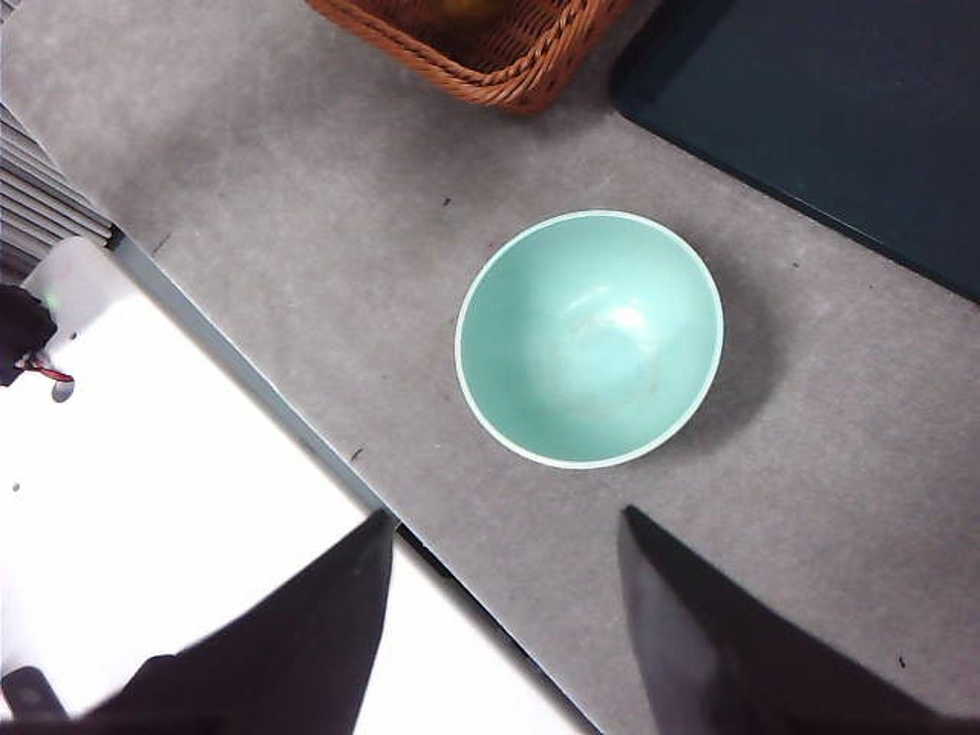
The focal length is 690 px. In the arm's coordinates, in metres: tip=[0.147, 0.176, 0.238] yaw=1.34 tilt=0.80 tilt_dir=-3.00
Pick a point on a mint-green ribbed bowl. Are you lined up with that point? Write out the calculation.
Mint-green ribbed bowl: pixel (590, 339)
Spot straight below the gripper: (670, 592)
Offset right in the image: about -0.030 m
Offset up in the image: about 0.126 m
Image right, in the arm's axes = (cos(yaw), sin(yaw)) = (cos(1.34), sin(1.34)) = (0.229, 0.973)
Image up, in the arm's axes = (-sin(yaw), cos(yaw)) = (-0.973, 0.229)
Move = offset right * image right + offset up * image up = -0.030 * (0.229, 0.973) + 0.126 * (-0.973, 0.229) = (-0.129, 0.000) m
New position = tip + move = (0.147, 0.176) + (-0.129, 0.000) = (0.018, 0.176) m
Length of the move = sqrt((-0.129)^2 + 0.000^2) = 0.129 m
Lined up (within 0.02 m)? 0.129 >= 0.02, so no
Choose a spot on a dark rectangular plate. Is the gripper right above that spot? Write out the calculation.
Dark rectangular plate: pixel (827, 124)
Spot straight below the gripper: (670, 592)
Offset right in the image: about 0.097 m
Offset up in the image: about 0.224 m
Image right, in the arm's axes = (cos(yaw), sin(yaw)) = (cos(1.34), sin(1.34)) = (0.229, 0.973)
Image up, in the arm's axes = (-sin(yaw), cos(yaw)) = (-0.973, 0.229)
Move = offset right * image right + offset up * image up = 0.097 * (0.229, 0.973) + 0.224 * (-0.973, 0.229) = (-0.196, 0.146) m
New position = tip + move = (0.147, 0.176) + (-0.196, 0.146) = (-0.049, 0.322) m
Length of the move = sqrt((-0.196)^2 + 0.146^2) = 0.244 m
Lined up (within 0.02 m)? 0.244 >= 0.02, so no
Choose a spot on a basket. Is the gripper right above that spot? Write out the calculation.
Basket: pixel (490, 46)
Spot straight below the gripper: (670, 592)
Offset right in the image: about -0.082 m
Offset up in the image: about 0.324 m
Image right, in the arm's axes = (cos(yaw), sin(yaw)) = (cos(1.34), sin(1.34)) = (0.229, 0.973)
Image up, in the arm's axes = (-sin(yaw), cos(yaw)) = (-0.973, 0.229)
Move = offset right * image right + offset up * image up = -0.082 * (0.229, 0.973) + 0.324 * (-0.973, 0.229) = (-0.334, -0.006) m
New position = tip + move = (0.147, 0.176) + (-0.334, -0.006) = (-0.187, 0.170) m
Length of the move = sqrt((-0.334)^2 + (-0.006)^2) = 0.334 m
Lined up (within 0.02 m)? 0.334 >= 0.02, so no
